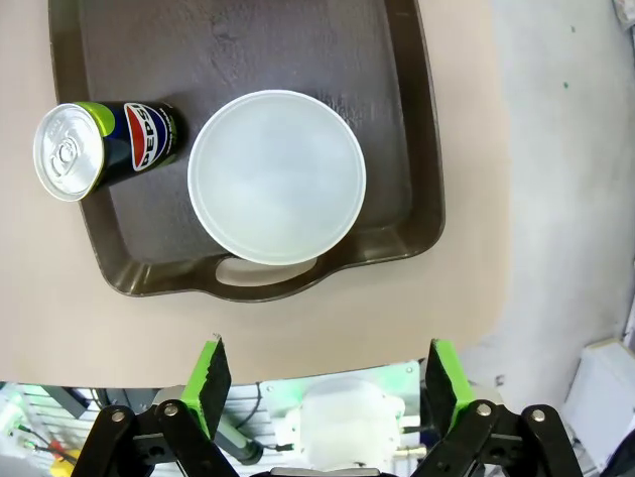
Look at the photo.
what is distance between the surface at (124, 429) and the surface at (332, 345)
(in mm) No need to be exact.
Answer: I'd say 269 mm.
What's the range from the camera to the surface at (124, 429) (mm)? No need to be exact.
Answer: 77 mm or so.
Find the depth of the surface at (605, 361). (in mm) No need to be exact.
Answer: 1322 mm.
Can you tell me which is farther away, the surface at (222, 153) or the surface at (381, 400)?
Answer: The farther one is the surface at (381, 400).
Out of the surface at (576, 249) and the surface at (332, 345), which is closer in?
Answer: I'd say the surface at (332, 345).
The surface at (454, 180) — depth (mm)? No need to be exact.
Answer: 281 mm from the camera.
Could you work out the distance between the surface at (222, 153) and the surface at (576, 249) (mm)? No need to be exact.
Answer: They're about 1529 mm apart.
